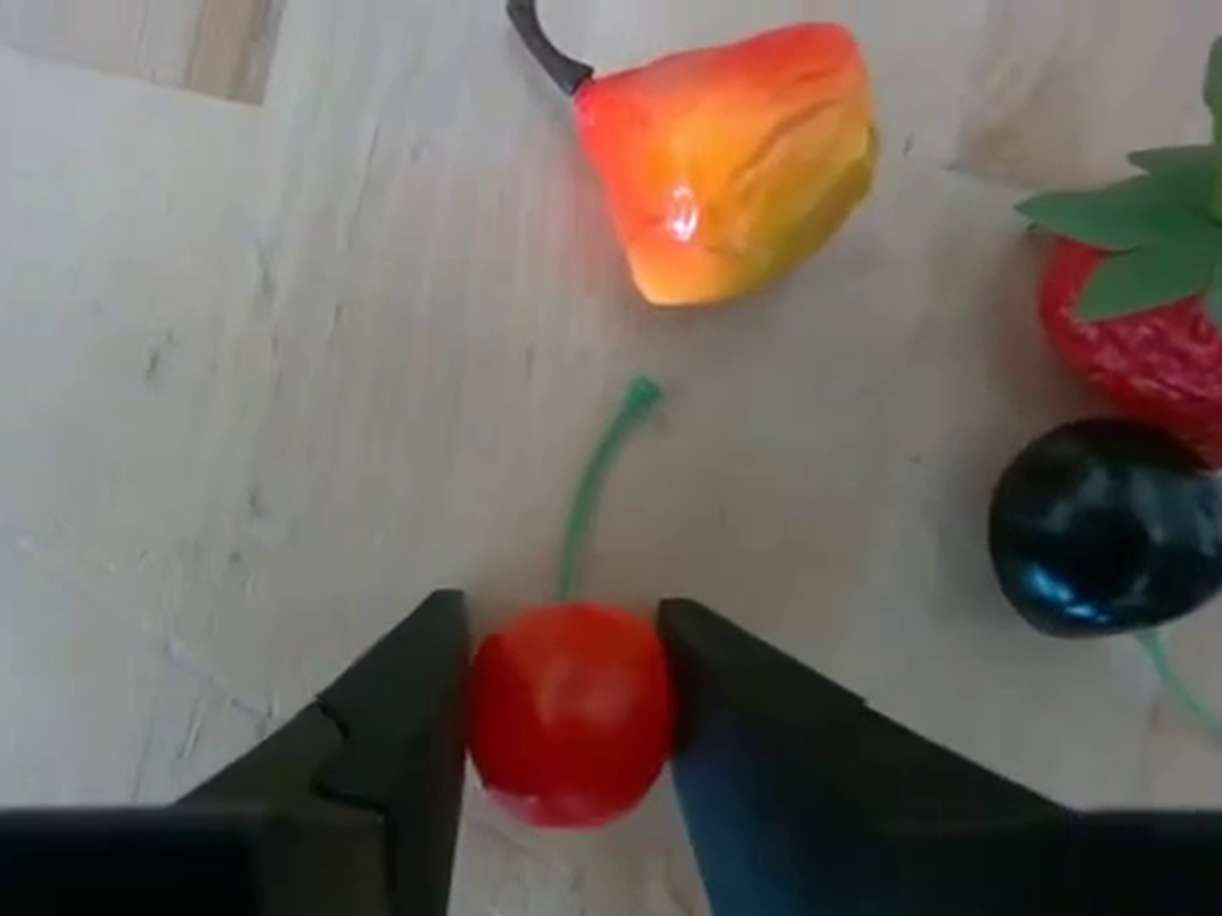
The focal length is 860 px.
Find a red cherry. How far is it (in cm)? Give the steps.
Pixel: (574, 714)
Edge pixels: (572, 603), (572, 827)
Span in the image = 827 − 603 = 224 px
True span ≈ 2.4 cm
Depth = focal length × true span ÷ span in the image = 860 × 2.4 ÷ 224 = 9.2 cm
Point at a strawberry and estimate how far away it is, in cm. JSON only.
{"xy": [1191, 344], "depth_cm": 8.6}
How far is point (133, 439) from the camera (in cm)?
10.6
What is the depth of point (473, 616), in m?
0.109
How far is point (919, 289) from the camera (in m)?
0.108
